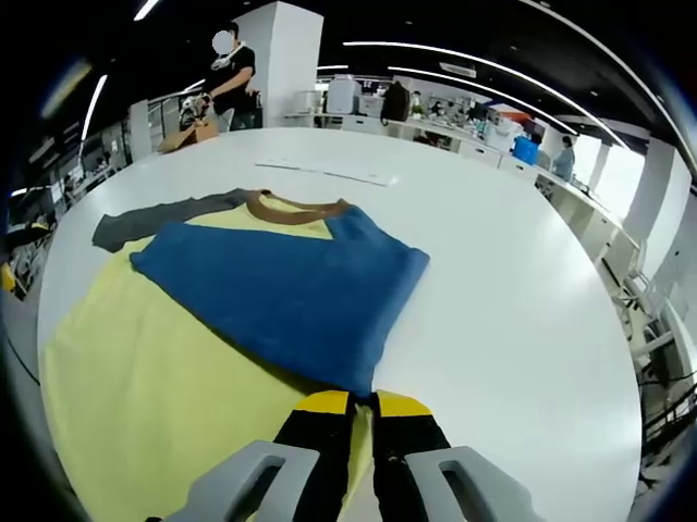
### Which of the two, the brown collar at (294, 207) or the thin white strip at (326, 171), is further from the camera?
the thin white strip

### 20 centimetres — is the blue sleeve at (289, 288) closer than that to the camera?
yes

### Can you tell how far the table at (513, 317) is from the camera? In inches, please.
6.2 inches

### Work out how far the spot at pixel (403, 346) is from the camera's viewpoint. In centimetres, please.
14.2 centimetres

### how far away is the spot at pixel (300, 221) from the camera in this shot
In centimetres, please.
23.2 centimetres

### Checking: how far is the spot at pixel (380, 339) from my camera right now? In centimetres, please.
13.6 centimetres

